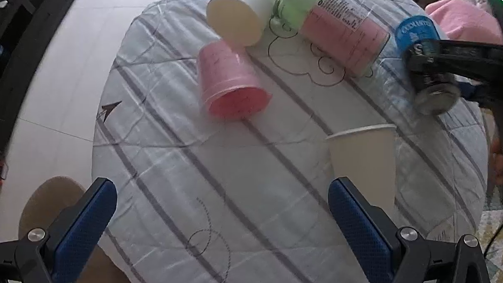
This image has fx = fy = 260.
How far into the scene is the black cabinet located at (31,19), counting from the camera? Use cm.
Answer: 111.7 cm.
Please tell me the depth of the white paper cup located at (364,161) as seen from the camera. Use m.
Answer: 0.191 m.
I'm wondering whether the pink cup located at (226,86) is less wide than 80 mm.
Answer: Yes.
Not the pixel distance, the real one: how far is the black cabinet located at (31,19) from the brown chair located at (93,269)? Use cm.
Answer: 135.5 cm.
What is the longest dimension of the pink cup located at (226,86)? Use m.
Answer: 0.086 m.
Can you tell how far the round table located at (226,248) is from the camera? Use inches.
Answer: 8.9 in.
